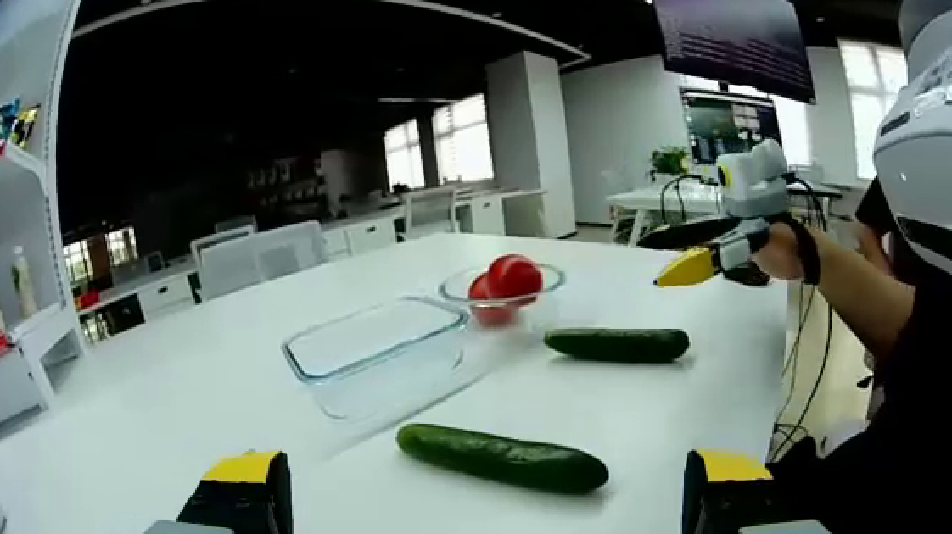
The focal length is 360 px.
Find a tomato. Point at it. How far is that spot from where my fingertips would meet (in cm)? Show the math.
Where the fingertips would meet: at (477, 417), depth ≈ 12.4 cm
Tomato: at (513, 273), depth ≈ 41.0 cm
Ahead = object depth − fingertip depth = 41.0 − 12.4 = 28.6 cm
Right of the fingertips ≈ 3.5 cm
Down from the fingertips ≈ -5.7 cm
Distance = √(ahead² + right² + down²) = √(28.6² + 3.5² + (-5.7)²) = 29.4 cm
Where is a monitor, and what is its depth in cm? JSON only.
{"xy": [732, 29], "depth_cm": 56.1}
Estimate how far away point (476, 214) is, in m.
3.182
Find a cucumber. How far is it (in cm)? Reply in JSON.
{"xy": [550, 468], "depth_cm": 20.2}
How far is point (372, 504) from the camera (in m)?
0.210
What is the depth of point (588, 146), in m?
4.813
